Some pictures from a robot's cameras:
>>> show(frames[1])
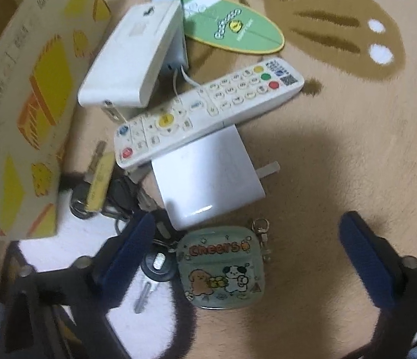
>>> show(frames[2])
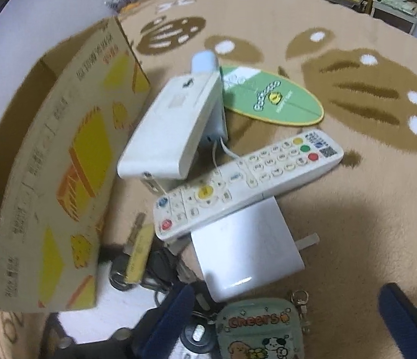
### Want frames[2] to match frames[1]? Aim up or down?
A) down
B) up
A) down

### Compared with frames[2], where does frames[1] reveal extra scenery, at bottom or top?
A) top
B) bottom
B) bottom

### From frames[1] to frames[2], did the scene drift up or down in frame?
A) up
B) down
B) down

